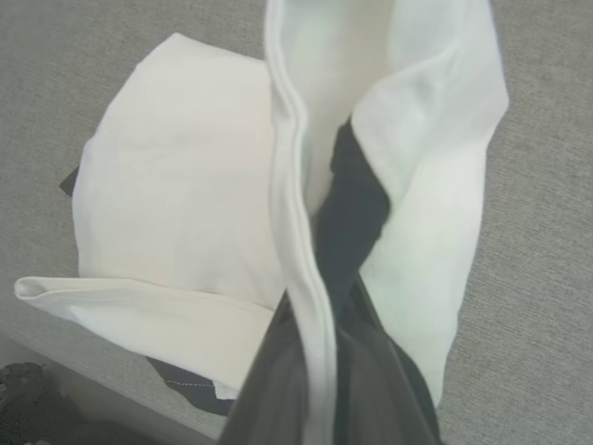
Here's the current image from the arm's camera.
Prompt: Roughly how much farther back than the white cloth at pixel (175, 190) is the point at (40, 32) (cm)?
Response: That's about 5.3 centimeters.

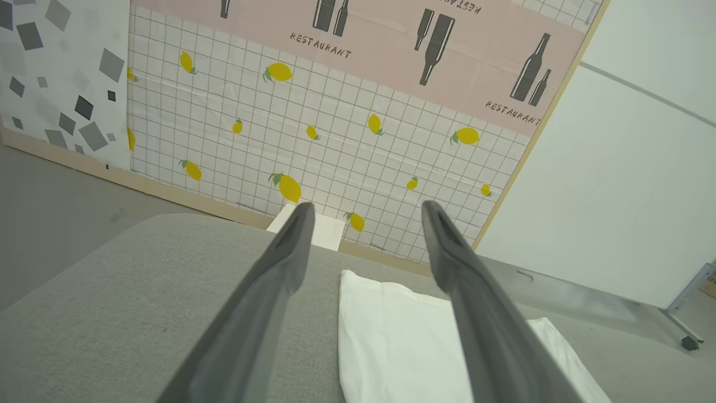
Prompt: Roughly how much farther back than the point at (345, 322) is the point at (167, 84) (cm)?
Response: That's about 51.3 centimeters.

